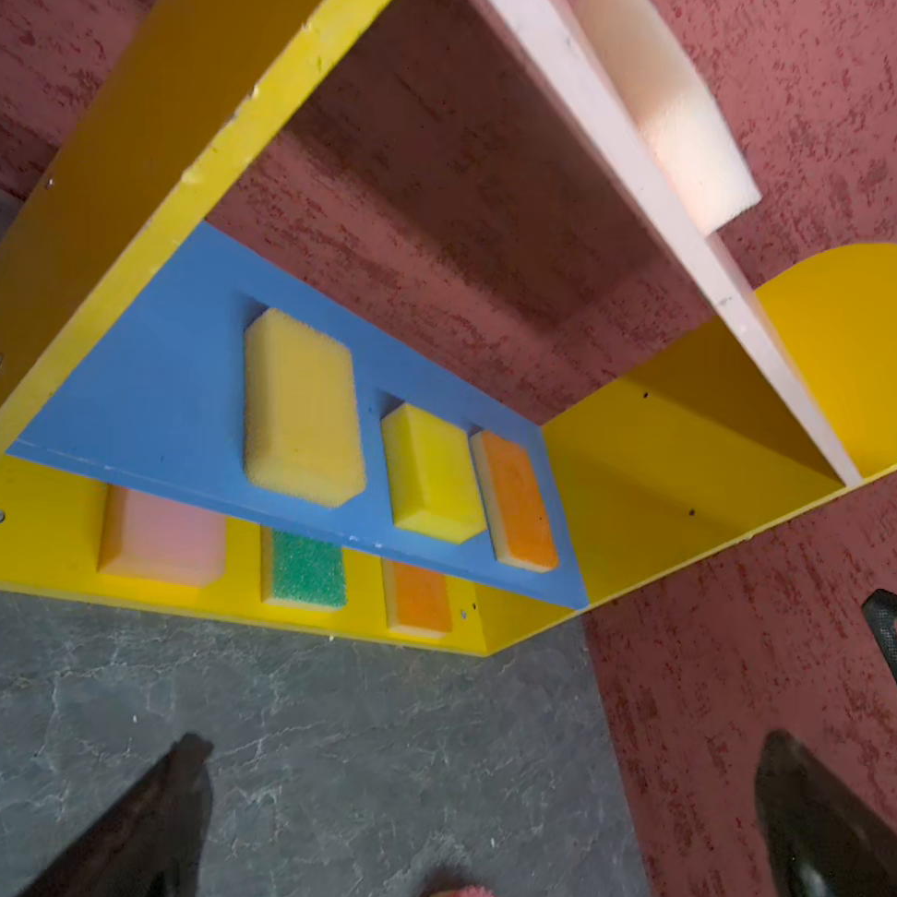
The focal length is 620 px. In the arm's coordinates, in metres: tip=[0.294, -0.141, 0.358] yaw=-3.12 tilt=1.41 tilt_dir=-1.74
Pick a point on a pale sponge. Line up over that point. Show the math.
Pale sponge: at (302, 424)
Where the gripper would land: left of the image
Error right in the image ≈ 0.045 m
Error up in the image ≈ 0.242 m
Image right, in the arm's axes = (cos(yaw), sin(yaw)) = (cos(-3.12), sin(-3.12)) = (-1.000, -0.022)
Image up, in the arm's axes = (-sin(yaw), cos(yaw)) = (0.022, -1.000)
Move = error right * image right + error up * image up = 0.045 * (-1.000, -0.022) + 0.242 * (0.022, -1.000) = (-0.040, -0.243) m
New position = tip + move = (0.294, -0.141) + (-0.040, -0.243) = (0.254, -0.384) m
Length of the move = sqrt((-0.040)^2 + (-0.243)^2) = 0.246 m
Lined up before the move (within 0.02 m)? 0.246 >= 0.02, so no
